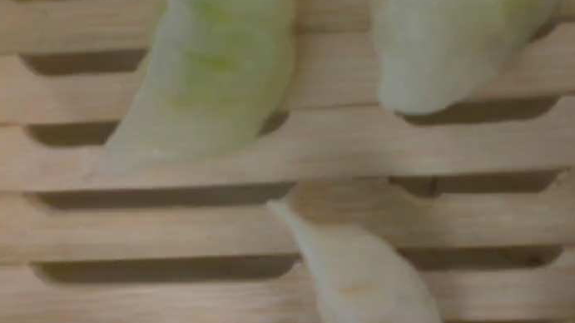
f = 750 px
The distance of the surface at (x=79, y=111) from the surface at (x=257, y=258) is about 0.043 m.
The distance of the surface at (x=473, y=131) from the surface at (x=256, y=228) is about 0.043 m.
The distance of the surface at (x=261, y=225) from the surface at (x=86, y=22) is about 0.049 m.
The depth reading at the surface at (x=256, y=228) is 0.139 m.
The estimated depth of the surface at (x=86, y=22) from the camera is 0.146 m.
